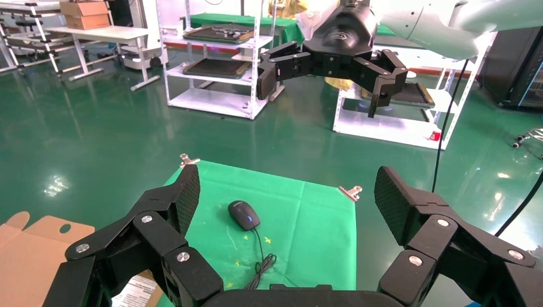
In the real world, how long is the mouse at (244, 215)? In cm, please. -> 8.8 centimetres
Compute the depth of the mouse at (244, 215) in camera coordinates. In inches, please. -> 28.0 inches
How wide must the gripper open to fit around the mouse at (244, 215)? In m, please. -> 0.052 metres
